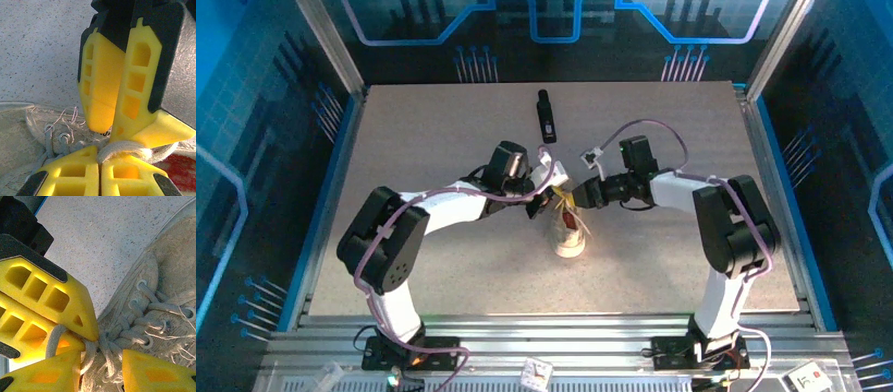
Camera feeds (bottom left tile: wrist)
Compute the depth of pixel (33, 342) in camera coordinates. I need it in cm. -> ~9.3 centimeters
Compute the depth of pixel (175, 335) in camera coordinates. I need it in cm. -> ~10.1 centimeters
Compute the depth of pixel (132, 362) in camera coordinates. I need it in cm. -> ~7.4 centimeters
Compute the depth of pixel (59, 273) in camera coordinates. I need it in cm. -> ~8.9 centimeters
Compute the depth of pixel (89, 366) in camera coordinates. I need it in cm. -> ~9.7 centimeters
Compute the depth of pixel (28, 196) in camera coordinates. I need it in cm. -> ~58.9 centimeters
